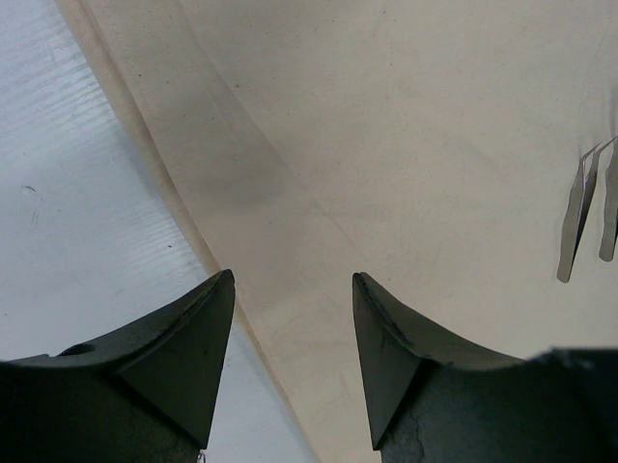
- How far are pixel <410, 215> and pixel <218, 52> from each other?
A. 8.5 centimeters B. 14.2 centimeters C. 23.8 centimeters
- B
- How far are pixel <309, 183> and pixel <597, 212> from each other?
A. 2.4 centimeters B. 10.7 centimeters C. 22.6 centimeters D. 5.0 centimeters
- C
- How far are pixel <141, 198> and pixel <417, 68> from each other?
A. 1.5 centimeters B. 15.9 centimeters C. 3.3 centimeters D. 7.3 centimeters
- B
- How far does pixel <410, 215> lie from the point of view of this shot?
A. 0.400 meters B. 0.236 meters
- B
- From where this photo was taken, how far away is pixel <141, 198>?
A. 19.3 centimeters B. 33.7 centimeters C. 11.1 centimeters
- A
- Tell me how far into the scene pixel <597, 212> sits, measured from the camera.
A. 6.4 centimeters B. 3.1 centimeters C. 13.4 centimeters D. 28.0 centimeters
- D
